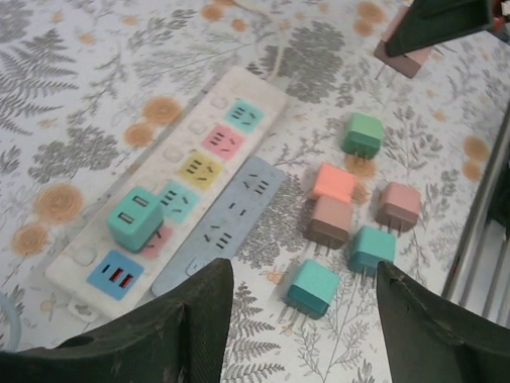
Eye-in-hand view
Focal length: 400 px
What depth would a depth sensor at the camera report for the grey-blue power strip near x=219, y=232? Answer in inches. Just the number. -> 14.8
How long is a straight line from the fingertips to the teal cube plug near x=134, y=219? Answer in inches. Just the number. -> 8.3
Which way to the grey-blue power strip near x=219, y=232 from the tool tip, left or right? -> left
